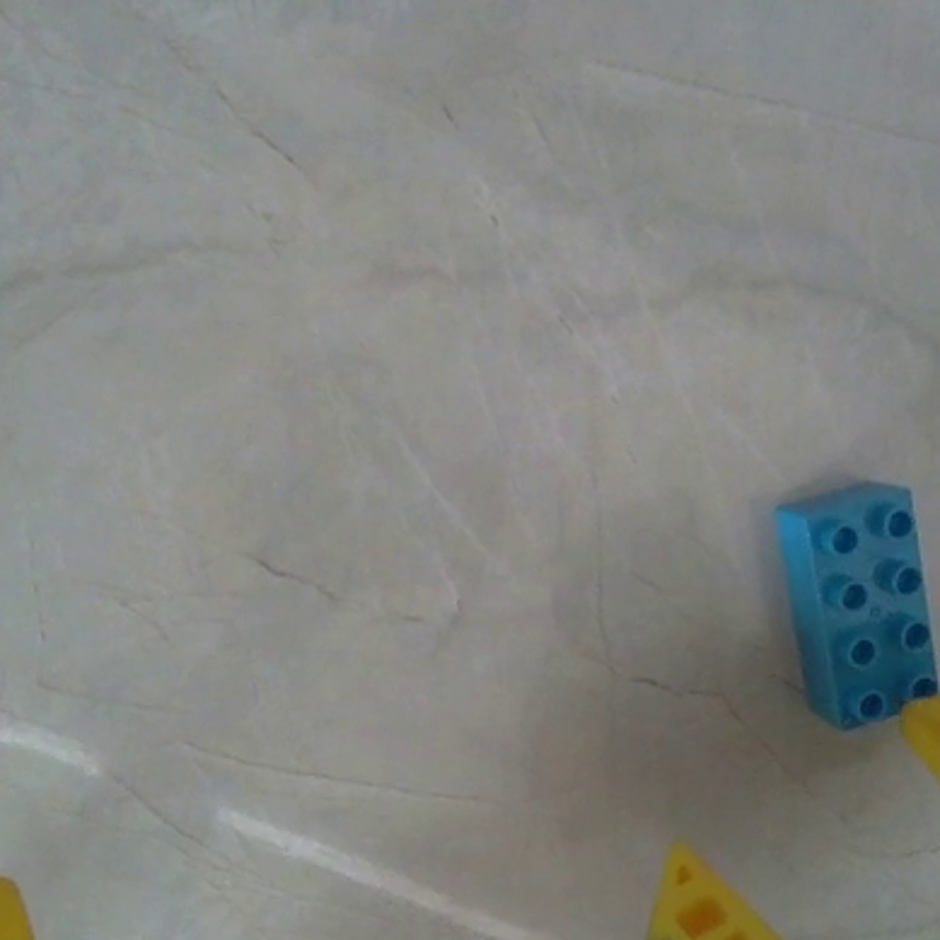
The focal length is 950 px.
Query: How long is it, the small blue studded plastic brick?
Result: 6.4 centimetres
Query: What's the minimum gripper opening that fits around the small blue studded plastic brick?
Result: 3.5 centimetres
Query: Camera distance of the small blue studded plastic brick?
Result: 25.6 centimetres
